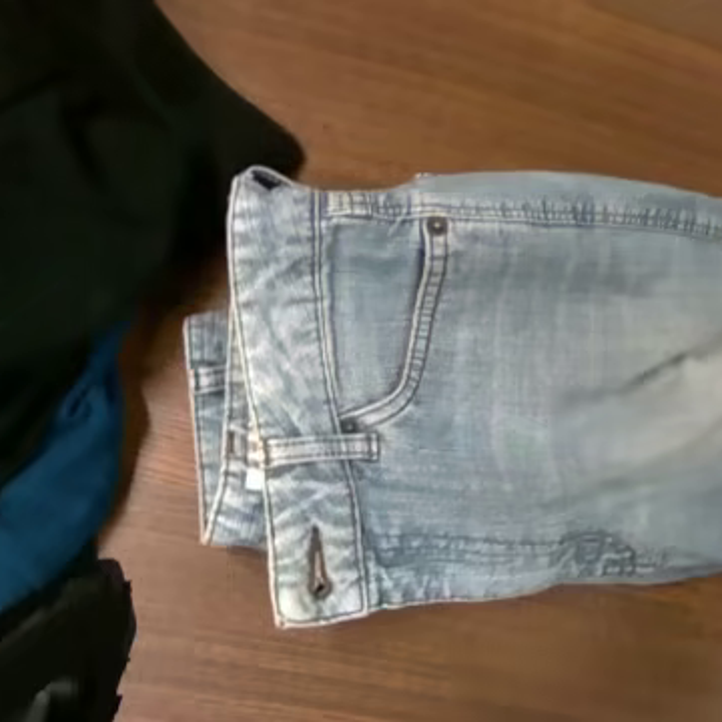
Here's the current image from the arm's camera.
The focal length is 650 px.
With the gripper at the image centre, which of its sides is more likely to bump the denim shorts seen at column 556, row 378, right or left? Format: JSON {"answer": "right"}
If this photo were printed and then turned round through a half circle, which side would the denim shorts seen at column 556, row 378 be on, left or right? Format: JSON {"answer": "left"}
